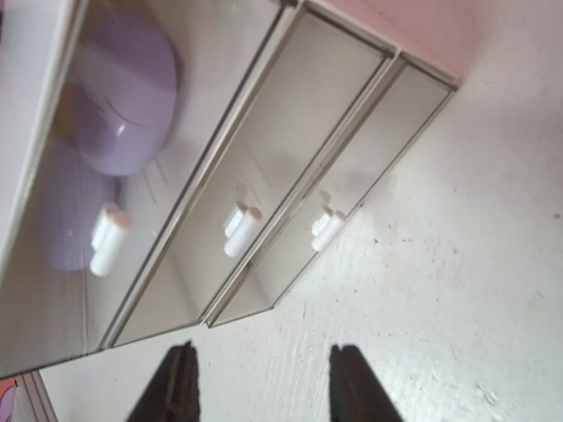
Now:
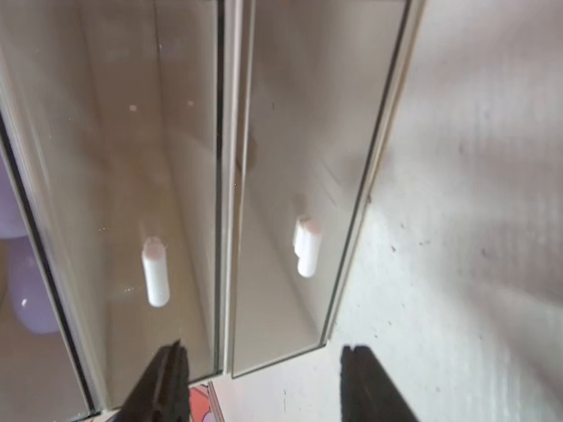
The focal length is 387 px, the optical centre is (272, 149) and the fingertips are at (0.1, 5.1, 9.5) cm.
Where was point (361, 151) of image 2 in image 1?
[371, 173]
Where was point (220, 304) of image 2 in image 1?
[238, 266]
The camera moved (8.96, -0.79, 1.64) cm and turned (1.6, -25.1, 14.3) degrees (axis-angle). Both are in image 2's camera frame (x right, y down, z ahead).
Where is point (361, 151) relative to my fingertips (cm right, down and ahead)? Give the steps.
Same point in image 1: (371, 173)
Lens distortion: small
With the camera's turn undone = (371, 173) rotated by (-1.6, 25.1, -14.3) degrees = (594, 135)
Parallax in x = 594 - 361 = 233 px
Pixels from centre = 594 - 272 = 322 px
Depth = (focal length · move right - pixels from centre · move ahead) / parallax = (387 · 8.96 - 322 · 1.64) / 233 = (3467.52 - 528.08) / 233 = 2939.44 / 233 = 12.6 cm
Right of the camera = (x - centre x) · depth / focal length = (361 - 272) · 12.6 / 387 = 2.9 cm
Down from the camera = (y - centre y) · depth / focal length = (151 - 149) · 12.6 / 387 = 0.1 cm
From the fingertips = (right, down, depth) - fingertips = (2.9, 0.1, 12.6) - (0.1, 5.1, 9.5) = (2.8, -5.0, 3.1) cm
If I closed now, would that point be between the fingertips? no
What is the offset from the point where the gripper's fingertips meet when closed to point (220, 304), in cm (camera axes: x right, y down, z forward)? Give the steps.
Same point in image 1: (238, 266)
Lens distortion: small
With the camera's turn undone = (238, 266) rotated by (-1.6, 25.1, -14.3) degrees = (448, 270)
Parallax in x = 448 - 220 = 228 px
Pixels from centre = 448 - 272 = 176 px
Depth = (focal length · move right - pixels from centre · move ahead) / parallax = (387 · 8.96 - 176 · 1.64) / 228 = (3467.52 - 288.64) / 228 = 3178.88 / 228 = 13.9 cm
Right of the camera ≈ -1.9 cm
Down from the camera ≈ 5.2 cm
From the fingertips = (right, down, depth) - fingertips = (-1.9, 5.2, 13.9) - (0.1, 5.1, 9.5) = (-2.0, 0.1, 4.4) cm
If I closed now, would that point be between the fingertips? no
